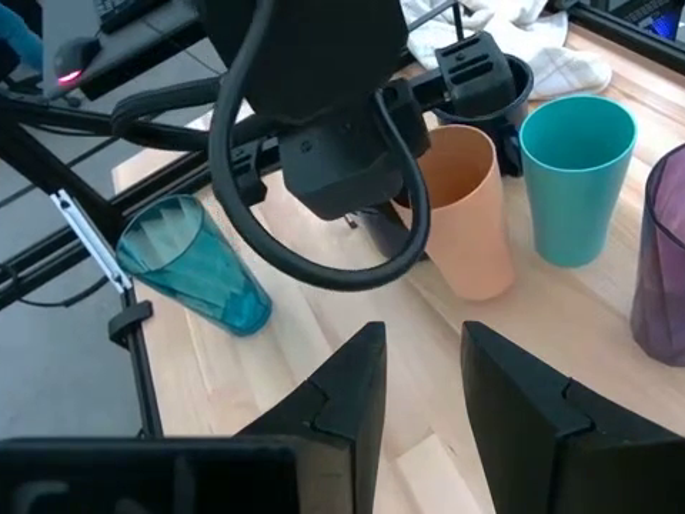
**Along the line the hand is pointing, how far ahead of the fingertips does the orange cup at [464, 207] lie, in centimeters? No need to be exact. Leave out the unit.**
19

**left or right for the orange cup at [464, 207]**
right

